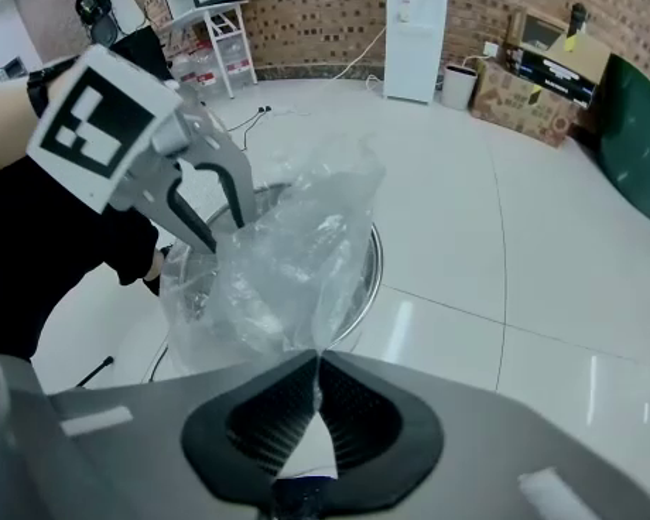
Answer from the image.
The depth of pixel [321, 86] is 129.4 centimeters.
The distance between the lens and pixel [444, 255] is 54.7 centimeters.
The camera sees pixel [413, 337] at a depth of 45.5 centimeters.
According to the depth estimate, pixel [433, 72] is 85.6 centimeters from the camera.
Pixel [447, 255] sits 54.6 centimeters from the camera.
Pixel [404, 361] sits 43.2 centimeters from the camera.
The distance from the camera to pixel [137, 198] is 13.5 centimeters.
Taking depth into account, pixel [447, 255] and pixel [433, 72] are 108.6 centimeters apart.
